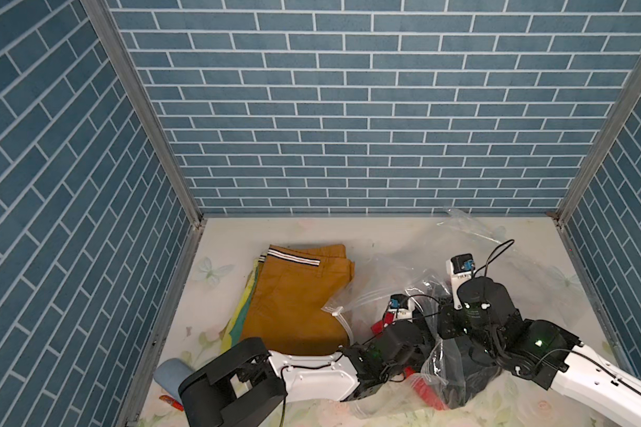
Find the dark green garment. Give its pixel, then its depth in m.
(235, 339), 0.874 m
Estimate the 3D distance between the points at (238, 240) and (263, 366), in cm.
73.9
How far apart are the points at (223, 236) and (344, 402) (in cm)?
74.4
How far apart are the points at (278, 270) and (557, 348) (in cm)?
63.2
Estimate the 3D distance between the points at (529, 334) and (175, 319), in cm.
85.4
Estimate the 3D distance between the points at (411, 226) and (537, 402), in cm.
59.7
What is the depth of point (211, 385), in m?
0.477
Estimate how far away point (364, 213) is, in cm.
127.6
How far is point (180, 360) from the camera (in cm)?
92.0
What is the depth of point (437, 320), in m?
0.696
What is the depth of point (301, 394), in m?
0.531
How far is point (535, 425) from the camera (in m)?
0.844
